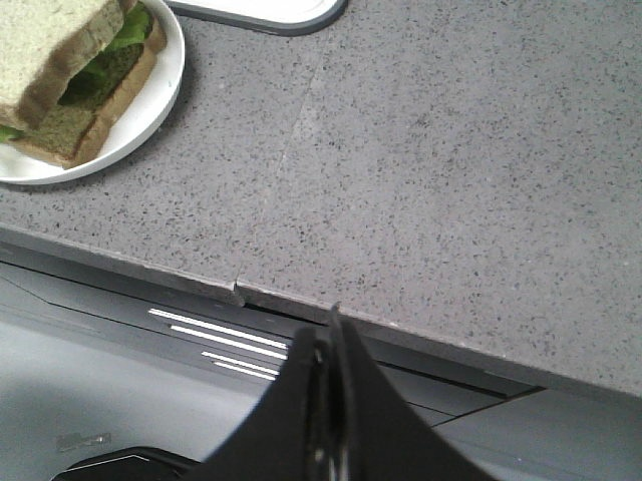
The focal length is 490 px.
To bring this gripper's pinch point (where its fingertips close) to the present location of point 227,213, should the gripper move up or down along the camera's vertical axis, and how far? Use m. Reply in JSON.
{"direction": "up", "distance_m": 0.041}

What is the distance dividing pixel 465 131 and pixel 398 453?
29.9 centimetres

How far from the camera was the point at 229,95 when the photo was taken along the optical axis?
1.160 feet

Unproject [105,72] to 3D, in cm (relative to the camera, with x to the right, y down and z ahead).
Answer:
(-14.1, -10.4, 33.1)

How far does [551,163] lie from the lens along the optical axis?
0.323 m

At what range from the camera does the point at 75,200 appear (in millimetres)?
319

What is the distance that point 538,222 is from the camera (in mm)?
305

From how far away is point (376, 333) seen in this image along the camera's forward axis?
29.4 centimetres

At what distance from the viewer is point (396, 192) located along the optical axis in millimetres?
316

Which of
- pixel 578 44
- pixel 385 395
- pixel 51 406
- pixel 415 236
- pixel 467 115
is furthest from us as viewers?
pixel 51 406

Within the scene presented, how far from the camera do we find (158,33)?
0.358 m

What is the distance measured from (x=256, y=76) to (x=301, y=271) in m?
0.155

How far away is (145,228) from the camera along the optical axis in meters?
0.309

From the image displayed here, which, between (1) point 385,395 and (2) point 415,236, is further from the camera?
(2) point 415,236

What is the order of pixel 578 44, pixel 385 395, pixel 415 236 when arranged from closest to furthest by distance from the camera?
1. pixel 385 395
2. pixel 415 236
3. pixel 578 44

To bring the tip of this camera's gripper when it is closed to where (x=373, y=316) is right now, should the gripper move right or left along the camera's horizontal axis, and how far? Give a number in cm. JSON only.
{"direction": "right", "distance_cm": 2.9}

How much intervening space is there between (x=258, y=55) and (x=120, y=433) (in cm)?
106.0

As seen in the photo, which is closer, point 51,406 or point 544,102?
point 544,102

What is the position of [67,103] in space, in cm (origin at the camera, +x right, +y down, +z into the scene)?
(-16.2, -8.1, 32.2)

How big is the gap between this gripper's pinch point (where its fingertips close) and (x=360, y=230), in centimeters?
19.3

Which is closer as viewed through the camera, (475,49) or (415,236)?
(415,236)

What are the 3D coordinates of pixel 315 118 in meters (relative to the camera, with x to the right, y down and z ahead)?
(-0.002, -0.077, 0.343)

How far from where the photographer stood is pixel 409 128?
0.338 metres

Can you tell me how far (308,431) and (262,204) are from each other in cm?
24.8

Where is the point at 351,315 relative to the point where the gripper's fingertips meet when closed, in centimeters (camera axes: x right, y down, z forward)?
(1.6, 1.8, 16.7)

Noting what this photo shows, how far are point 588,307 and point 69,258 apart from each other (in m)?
0.323
